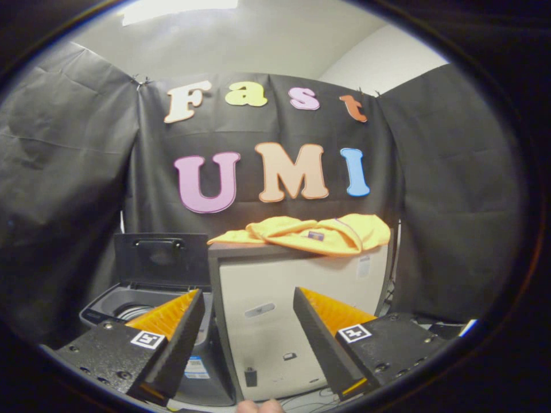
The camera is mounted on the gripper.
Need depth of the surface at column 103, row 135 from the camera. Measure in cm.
It's 46.0 cm away.
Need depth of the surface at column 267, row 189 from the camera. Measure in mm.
Close to 783 mm.
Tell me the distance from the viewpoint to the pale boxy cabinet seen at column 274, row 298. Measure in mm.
Maybe 277 mm.
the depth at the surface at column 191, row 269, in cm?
Maybe 52.4 cm.
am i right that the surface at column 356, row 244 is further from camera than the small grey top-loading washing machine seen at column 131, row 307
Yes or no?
no
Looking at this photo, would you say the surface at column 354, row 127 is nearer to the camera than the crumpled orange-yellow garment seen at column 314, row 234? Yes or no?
no
